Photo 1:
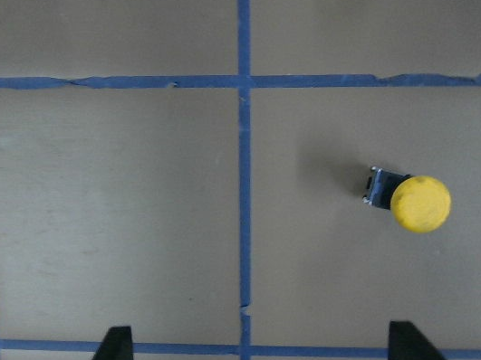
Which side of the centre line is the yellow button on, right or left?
Right
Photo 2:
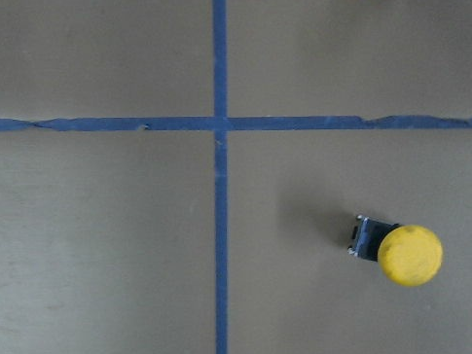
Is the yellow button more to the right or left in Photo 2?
Right
